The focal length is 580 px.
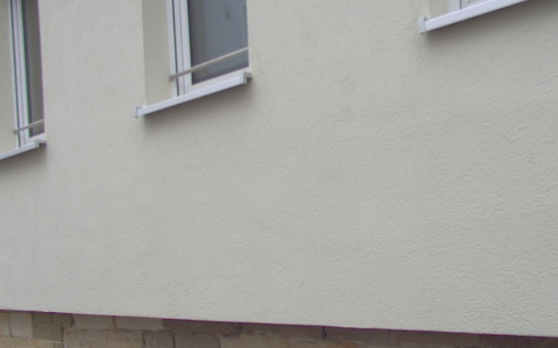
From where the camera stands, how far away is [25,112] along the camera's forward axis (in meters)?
4.84

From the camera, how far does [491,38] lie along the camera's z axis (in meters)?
2.16

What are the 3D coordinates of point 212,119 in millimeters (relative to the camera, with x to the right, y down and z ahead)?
(-344, -268, 3037)

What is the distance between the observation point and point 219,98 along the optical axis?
119 inches

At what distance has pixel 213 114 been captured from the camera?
3.05 metres

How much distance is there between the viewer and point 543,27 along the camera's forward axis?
2.04m

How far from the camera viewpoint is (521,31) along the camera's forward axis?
6.81ft

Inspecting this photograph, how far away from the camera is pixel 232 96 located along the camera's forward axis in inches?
117

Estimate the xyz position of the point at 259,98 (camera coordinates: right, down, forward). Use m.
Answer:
(-0.09, -0.35, 2.84)

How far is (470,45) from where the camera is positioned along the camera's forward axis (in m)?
2.20

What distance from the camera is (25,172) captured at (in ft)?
14.2
